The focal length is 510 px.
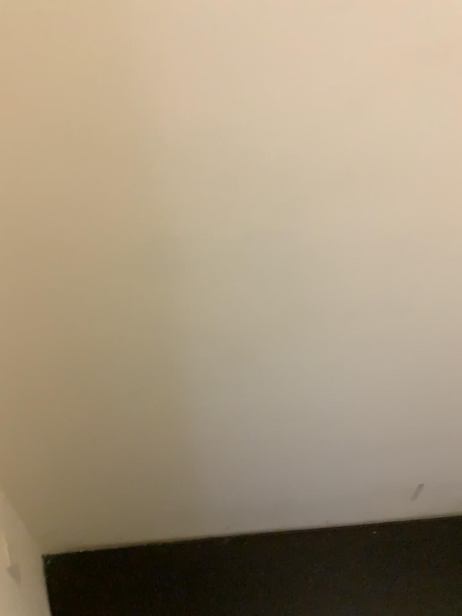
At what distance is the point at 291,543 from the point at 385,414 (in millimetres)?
547

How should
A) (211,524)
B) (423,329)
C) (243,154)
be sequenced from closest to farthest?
1. (243,154)
2. (423,329)
3. (211,524)

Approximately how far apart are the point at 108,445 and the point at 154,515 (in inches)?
13.4

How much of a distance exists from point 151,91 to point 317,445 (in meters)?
0.91

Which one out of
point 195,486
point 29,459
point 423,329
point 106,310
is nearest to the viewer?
point 106,310

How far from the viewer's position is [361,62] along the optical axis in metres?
0.71

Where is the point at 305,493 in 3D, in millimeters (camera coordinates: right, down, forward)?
(207, 526, 1400)

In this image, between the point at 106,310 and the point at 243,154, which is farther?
the point at 106,310

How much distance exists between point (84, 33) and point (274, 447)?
38.3 inches

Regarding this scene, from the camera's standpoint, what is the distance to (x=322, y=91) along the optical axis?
0.73m

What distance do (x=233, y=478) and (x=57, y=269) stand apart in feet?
2.45

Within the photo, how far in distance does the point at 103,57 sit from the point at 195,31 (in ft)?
0.42

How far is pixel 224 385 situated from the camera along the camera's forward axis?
1105mm

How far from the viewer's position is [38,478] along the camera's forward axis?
4.15 feet

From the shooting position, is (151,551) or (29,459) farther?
(151,551)

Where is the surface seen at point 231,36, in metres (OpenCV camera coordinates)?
(0.00, -0.35, 0.68)

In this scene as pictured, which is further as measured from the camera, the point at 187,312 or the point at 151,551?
the point at 151,551

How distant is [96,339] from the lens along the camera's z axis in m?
1.00

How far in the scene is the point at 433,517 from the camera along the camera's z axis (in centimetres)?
151

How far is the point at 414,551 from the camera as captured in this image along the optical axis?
1.44 metres

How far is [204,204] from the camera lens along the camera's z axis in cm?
83

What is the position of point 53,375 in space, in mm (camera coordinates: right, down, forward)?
(-365, 152, 1052)

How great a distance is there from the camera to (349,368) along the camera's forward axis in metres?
1.10
